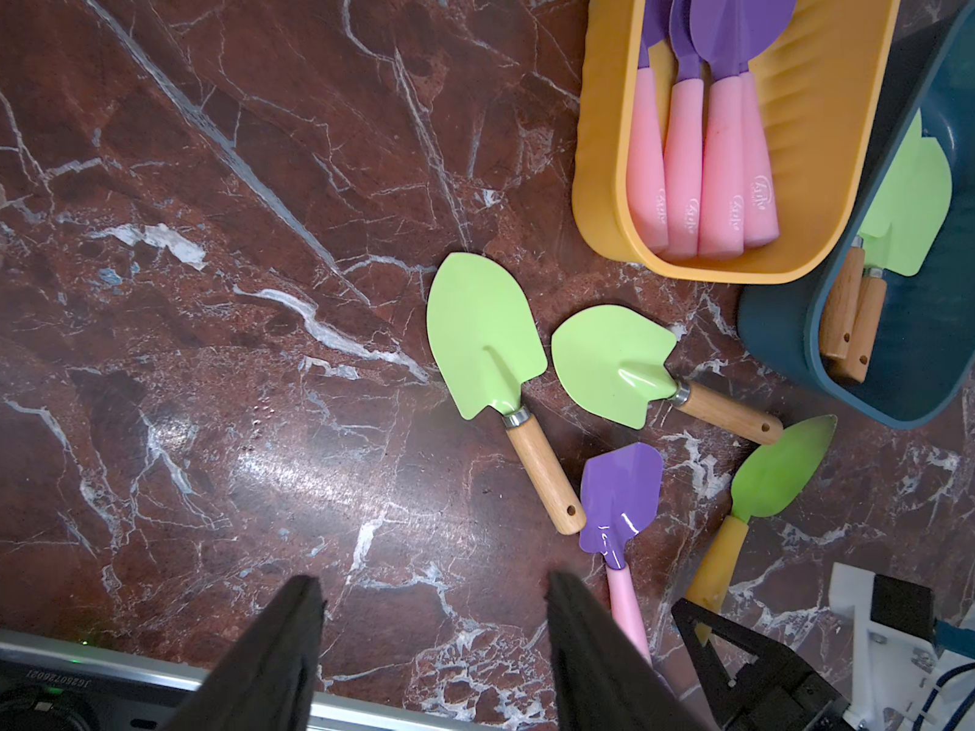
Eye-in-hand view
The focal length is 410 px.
Operator: With depth held fixed, what translation aligns the gripper with the purple shovel near (643, 165)? No need to be exact. Answer in a sentence.
Robot: The alignment correction needed for the purple shovel near (643, 165) in the tool frame is 0.13 meters right and 0.08 meters up.
Operator: With depth held fixed, what translation aligns the gripper with the yellow-orange rounded plastic tub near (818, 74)? No need to be exact. Answer in a sentence.
Robot: Before approaching the yellow-orange rounded plastic tub, the arm must first move 0.24 meters right and 0.12 meters up.
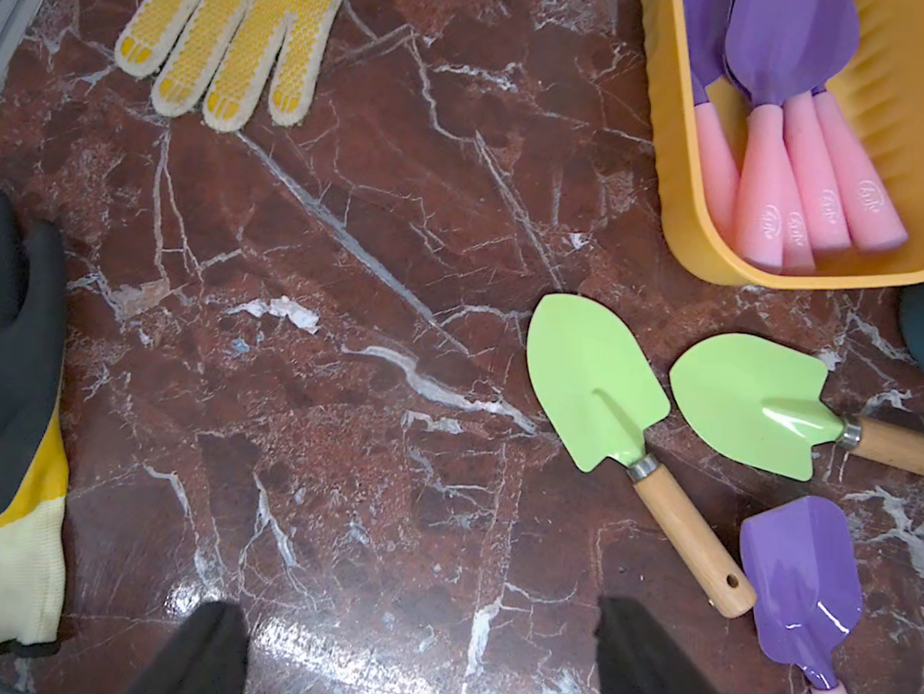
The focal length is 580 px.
Operator: With depth held fixed, what translation aligns the gripper with the matt plastic yellow tub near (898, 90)? No need to be exact. Answer in a sentence.
Robot: The alignment correction needed for the matt plastic yellow tub in the tool frame is 0.30 meters right and 0.03 meters up.
Operator: With depth held fixed, what translation aligns the gripper with the yellow dotted glove? No need to be exact. Answer in a sentence.
Robot: Before approaching the yellow dotted glove, the arm must first move 0.11 meters left and 0.08 meters up.
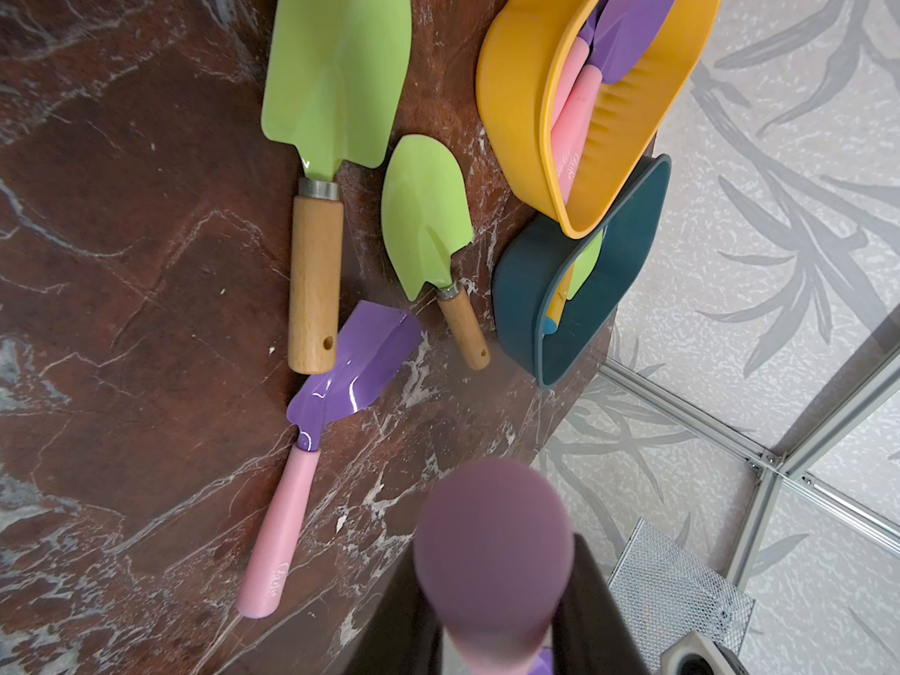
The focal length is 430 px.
Operator: With depth held fixed, what translation aligns the gripper with the matt plastic yellow tub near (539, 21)? No need to be exact. Answer in a sentence.
Robot: The alignment correction needed for the matt plastic yellow tub in the tool frame is 0.02 meters right and 0.12 meters up.
